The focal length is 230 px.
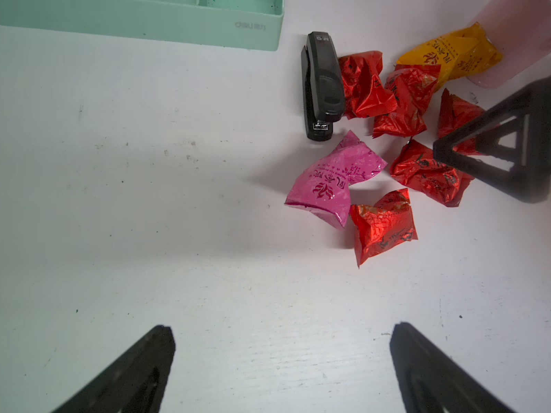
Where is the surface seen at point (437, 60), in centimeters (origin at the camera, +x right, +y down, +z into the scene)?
(18.2, -15.4, 25.0)

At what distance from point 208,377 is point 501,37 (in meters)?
0.455

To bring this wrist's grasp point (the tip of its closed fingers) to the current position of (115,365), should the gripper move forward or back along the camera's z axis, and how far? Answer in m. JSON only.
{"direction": "back", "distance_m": 0.022}

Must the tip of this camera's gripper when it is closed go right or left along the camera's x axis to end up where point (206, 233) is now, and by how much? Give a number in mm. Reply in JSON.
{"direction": "left", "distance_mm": 71}

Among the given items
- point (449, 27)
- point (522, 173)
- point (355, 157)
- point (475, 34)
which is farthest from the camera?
point (449, 27)

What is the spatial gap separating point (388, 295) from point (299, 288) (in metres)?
0.097

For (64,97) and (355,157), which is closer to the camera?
(355,157)

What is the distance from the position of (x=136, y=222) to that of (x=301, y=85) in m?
0.221

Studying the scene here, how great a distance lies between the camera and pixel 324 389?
21.9 cm

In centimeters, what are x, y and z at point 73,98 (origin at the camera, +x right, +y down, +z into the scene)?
(-19.8, -9.9, 23.4)

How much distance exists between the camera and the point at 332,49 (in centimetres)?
23.7

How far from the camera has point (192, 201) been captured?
231 millimetres

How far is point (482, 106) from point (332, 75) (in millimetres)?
232

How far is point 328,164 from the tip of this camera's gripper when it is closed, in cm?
13.5

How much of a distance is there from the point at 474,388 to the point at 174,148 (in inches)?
10.09

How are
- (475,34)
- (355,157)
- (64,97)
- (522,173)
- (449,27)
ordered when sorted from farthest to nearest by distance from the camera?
(449,27), (475,34), (64,97), (355,157), (522,173)

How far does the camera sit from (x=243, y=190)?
0.785 feet

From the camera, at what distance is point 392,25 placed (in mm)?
299

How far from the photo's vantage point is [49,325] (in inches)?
7.96

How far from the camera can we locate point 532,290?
0.263 meters

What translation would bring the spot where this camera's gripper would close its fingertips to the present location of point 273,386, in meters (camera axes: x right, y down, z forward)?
(-0.005, 0.105, 0.119)

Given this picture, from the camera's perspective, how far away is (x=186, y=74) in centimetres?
25.2

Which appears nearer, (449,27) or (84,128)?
(84,128)

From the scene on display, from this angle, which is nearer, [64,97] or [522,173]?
[522,173]

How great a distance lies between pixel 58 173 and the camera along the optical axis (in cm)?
22.2

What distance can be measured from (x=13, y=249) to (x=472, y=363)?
0.453 m

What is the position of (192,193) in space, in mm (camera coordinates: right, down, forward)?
(-82, -12, 233)
